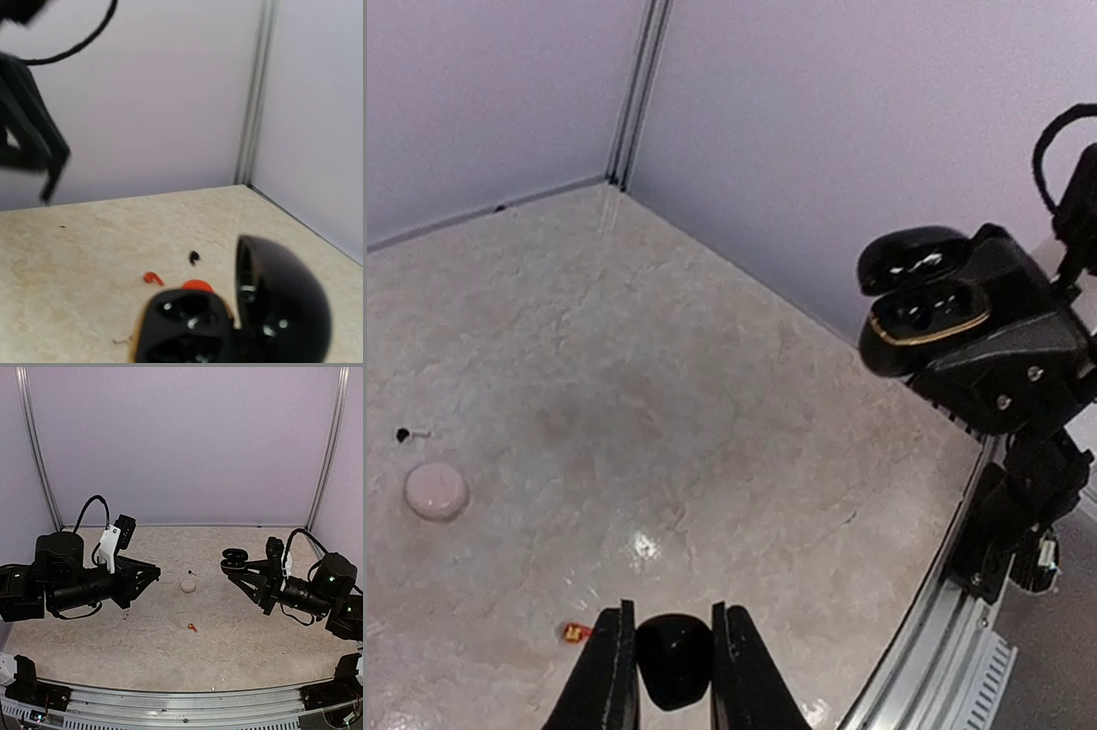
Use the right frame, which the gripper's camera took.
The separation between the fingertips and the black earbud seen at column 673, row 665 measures 0.4 inches.
